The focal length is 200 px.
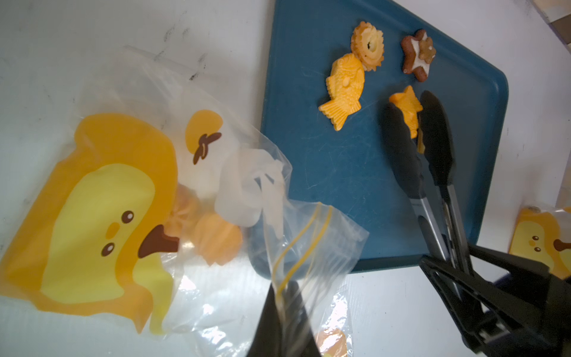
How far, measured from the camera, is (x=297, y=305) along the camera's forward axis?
77mm

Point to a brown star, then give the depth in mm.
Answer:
(418, 55), 214 mm

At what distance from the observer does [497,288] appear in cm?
18.7

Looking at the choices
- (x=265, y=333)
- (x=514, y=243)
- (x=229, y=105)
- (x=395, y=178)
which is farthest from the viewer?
(x=514, y=243)

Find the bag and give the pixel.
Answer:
[216,185]

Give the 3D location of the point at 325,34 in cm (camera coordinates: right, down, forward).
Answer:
(3.9, -12.4, 18.5)

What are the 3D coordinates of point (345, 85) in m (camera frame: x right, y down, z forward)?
(0.055, -0.078, 0.180)

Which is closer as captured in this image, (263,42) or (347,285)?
(263,42)

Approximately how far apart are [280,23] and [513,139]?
45.0 cm

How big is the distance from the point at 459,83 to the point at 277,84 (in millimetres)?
261

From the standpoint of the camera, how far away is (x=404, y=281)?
0.28 metres

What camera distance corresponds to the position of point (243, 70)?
6.49 inches

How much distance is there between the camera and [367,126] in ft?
0.70

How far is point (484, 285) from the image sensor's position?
18.8 cm

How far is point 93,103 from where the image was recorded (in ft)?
0.43

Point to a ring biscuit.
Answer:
[367, 49]

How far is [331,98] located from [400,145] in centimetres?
8.6

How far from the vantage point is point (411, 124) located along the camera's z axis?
21.9 centimetres

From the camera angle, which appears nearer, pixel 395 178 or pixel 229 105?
pixel 229 105
